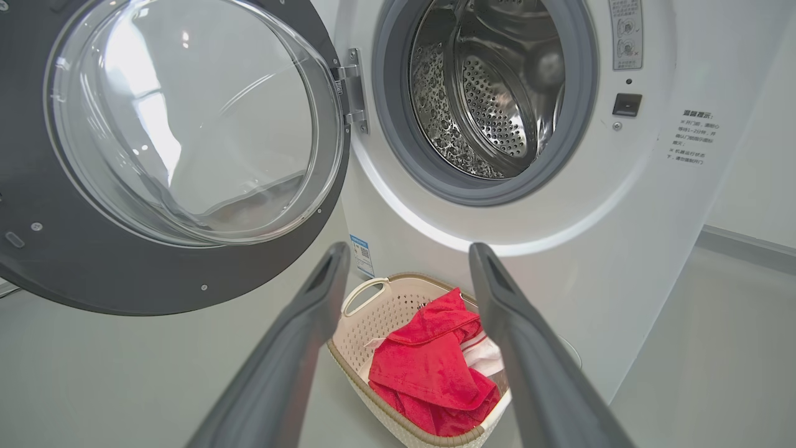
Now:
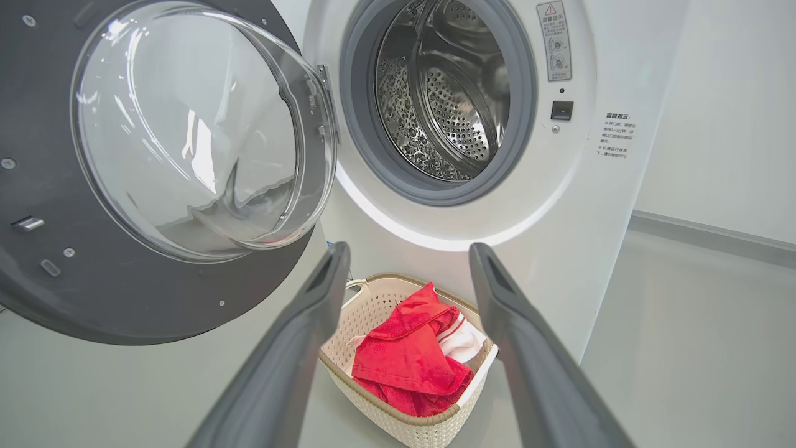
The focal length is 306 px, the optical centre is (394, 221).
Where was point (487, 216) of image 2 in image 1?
[526, 220]
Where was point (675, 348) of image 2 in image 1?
[724, 376]
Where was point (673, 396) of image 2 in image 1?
[720, 430]
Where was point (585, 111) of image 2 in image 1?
[656, 106]
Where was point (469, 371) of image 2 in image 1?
[493, 386]
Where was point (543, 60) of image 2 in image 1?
[608, 45]
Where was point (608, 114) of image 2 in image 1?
[686, 112]
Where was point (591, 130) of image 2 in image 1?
[662, 130]
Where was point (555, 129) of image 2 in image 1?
[616, 126]
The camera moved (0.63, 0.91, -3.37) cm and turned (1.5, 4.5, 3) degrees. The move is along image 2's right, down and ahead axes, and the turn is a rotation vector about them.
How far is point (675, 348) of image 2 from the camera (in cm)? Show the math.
In image 1: (724, 376)
Lens distortion: too large to triangulate
Estimated depth ≈ 56.8 cm
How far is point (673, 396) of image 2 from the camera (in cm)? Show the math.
In image 1: (720, 430)
Lens distortion: too large to triangulate
Estimated depth ≈ 49.1 cm
